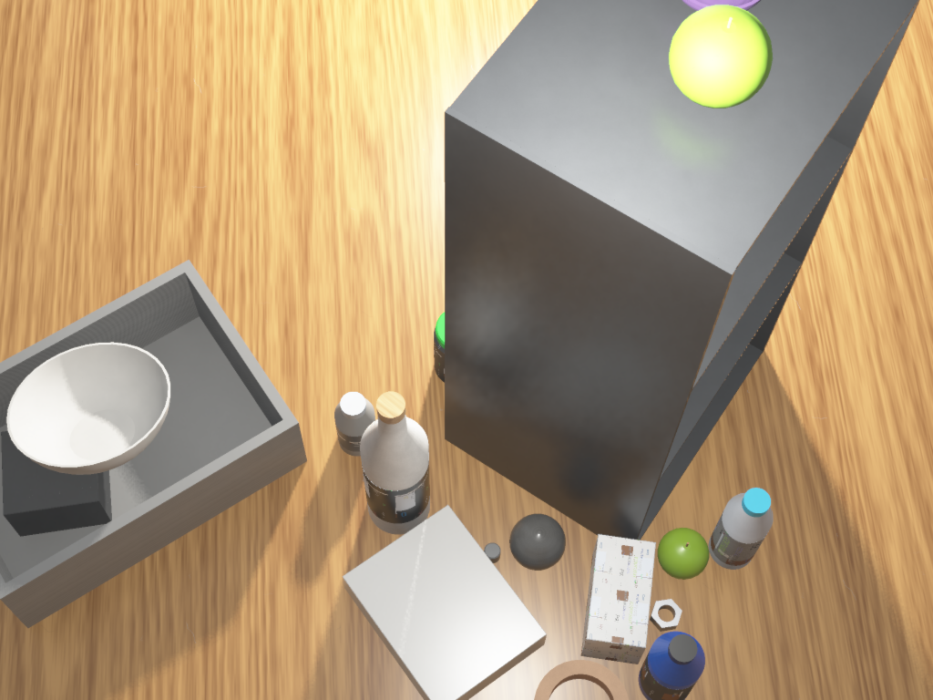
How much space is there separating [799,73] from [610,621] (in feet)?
2.275

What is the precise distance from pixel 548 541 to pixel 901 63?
2.969 feet

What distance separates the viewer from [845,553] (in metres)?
1.771

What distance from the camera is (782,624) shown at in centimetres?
173.1

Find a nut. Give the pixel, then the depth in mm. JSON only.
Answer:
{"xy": [670, 607], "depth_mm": 1727}

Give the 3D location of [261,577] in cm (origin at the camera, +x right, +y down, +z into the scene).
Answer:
(-24.4, 27.0, 174.8)

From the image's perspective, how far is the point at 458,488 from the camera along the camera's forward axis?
5.907 ft

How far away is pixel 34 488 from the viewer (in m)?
1.708

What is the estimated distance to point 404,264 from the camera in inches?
76.27

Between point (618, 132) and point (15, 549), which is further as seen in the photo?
point (15, 549)

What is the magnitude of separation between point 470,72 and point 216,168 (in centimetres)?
38.2

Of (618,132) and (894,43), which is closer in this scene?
(618,132)

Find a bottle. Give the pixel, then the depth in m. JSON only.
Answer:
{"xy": [671, 667], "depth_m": 1.582}

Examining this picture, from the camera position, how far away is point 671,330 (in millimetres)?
1266

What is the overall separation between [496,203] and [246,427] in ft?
2.195

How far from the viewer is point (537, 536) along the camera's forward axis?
1705 millimetres

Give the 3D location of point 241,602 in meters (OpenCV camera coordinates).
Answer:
(-0.265, 0.298, 1.734)

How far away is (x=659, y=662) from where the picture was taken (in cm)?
159.3

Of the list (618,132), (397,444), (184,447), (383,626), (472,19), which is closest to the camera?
(618,132)
